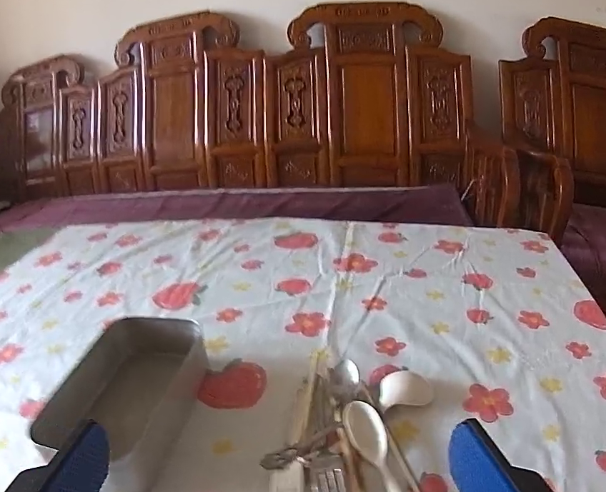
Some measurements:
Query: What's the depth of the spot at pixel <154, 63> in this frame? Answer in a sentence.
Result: In this image, the depth of the spot at pixel <154, 63> is roughly 1.527 meters.
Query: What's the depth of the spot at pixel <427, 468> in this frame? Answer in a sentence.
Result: In this image, the depth of the spot at pixel <427, 468> is roughly 0.335 meters.
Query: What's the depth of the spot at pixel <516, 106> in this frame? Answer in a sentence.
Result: In this image, the depth of the spot at pixel <516, 106> is roughly 1.314 meters.
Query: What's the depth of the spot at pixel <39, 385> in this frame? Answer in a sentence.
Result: In this image, the depth of the spot at pixel <39, 385> is roughly 0.450 meters.
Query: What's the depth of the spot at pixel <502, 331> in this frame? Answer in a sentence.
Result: In this image, the depth of the spot at pixel <502, 331> is roughly 0.511 meters.
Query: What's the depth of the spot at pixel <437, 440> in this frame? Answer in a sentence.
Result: In this image, the depth of the spot at pixel <437, 440> is roughly 0.365 meters.
